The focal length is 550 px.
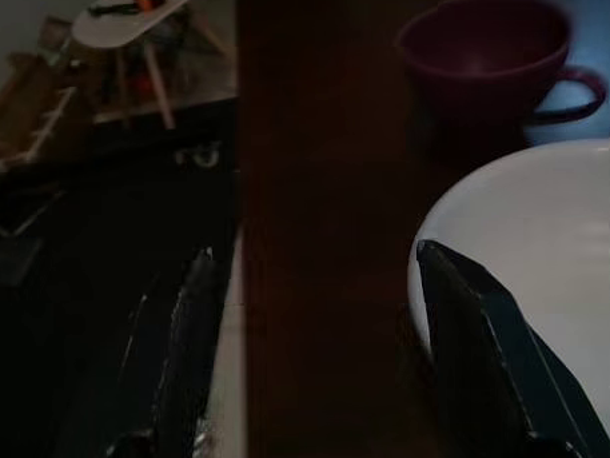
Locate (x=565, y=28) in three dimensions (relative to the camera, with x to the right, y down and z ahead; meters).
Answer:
(0.145, -0.112, 0.303)

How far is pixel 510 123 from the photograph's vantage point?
0.308m

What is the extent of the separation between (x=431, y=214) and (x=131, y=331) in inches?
7.32

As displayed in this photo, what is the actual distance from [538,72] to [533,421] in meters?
0.250

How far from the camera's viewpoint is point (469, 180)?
0.832 feet

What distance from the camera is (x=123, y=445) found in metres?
0.065

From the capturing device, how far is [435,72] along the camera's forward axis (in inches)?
11.39

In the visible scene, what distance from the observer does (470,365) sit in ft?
0.282

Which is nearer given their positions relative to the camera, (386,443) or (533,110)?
(386,443)

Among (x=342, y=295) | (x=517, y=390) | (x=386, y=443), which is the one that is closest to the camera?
(x=517, y=390)

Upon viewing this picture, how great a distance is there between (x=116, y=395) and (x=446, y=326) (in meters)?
0.056

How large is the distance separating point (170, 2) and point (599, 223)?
3.932ft

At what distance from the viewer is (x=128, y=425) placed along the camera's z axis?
0.217ft

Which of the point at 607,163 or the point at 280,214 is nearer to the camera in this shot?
the point at 607,163

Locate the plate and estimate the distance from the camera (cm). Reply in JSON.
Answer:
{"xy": [587, 291], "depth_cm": 24.4}

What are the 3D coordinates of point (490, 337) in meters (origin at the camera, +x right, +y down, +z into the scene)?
(0.027, 0.015, 0.080)

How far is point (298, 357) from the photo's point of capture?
262mm

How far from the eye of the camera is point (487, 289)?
8.7cm
